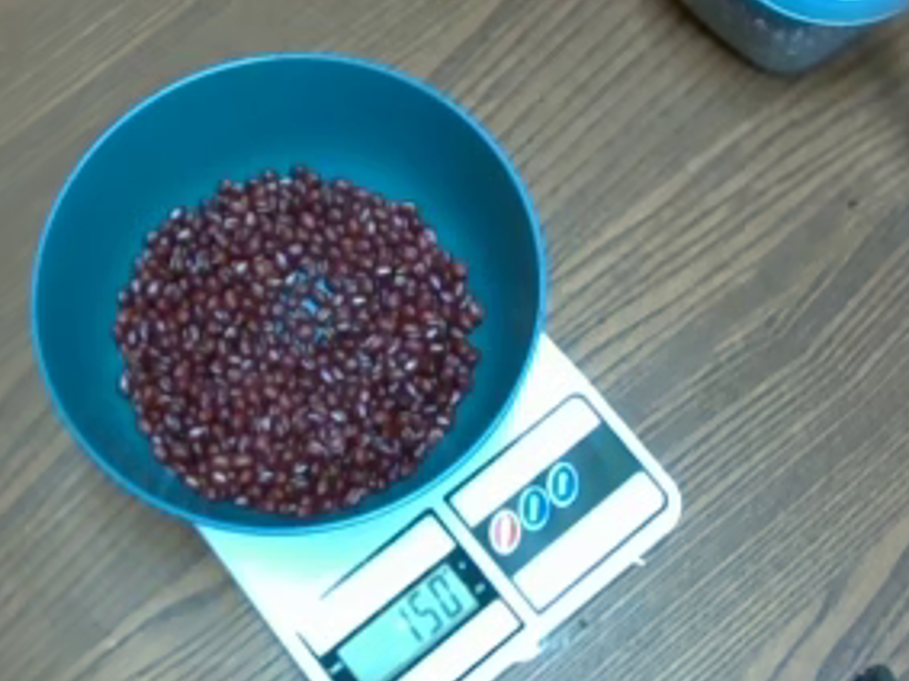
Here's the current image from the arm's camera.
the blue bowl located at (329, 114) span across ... 16.8 centimetres.
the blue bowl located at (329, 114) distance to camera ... 38.5 centimetres.
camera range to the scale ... 38.7 centimetres.
